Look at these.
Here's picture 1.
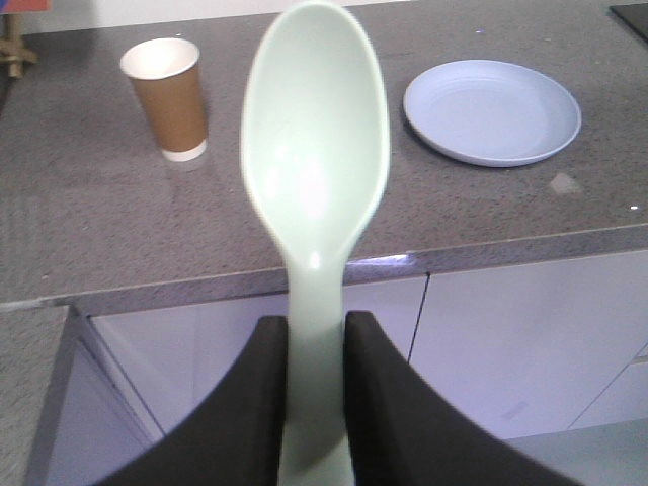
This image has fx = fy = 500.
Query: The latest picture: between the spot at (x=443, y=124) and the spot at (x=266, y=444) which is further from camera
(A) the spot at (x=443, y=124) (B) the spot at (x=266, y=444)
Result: (A) the spot at (x=443, y=124)
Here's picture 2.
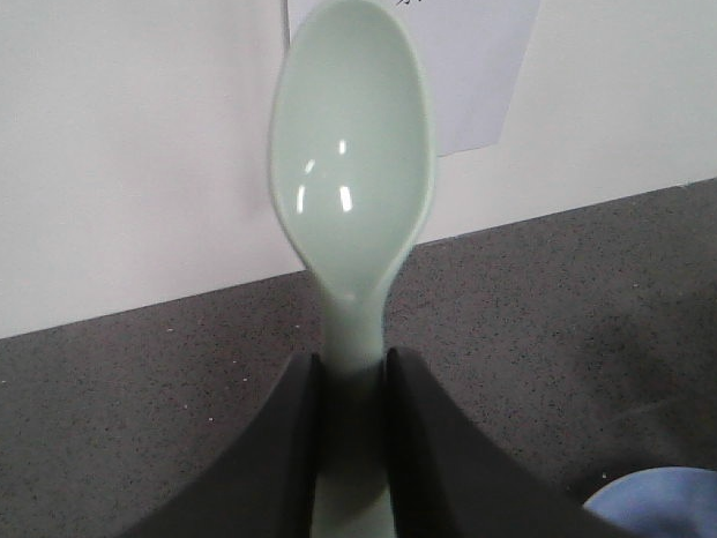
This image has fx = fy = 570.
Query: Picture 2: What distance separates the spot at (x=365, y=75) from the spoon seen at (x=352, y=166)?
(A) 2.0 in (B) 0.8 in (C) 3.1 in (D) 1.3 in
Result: (B) 0.8 in
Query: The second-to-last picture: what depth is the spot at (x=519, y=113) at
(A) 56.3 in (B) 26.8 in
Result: (B) 26.8 in
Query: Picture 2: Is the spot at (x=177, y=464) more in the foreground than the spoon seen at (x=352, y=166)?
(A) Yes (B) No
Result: (B) No
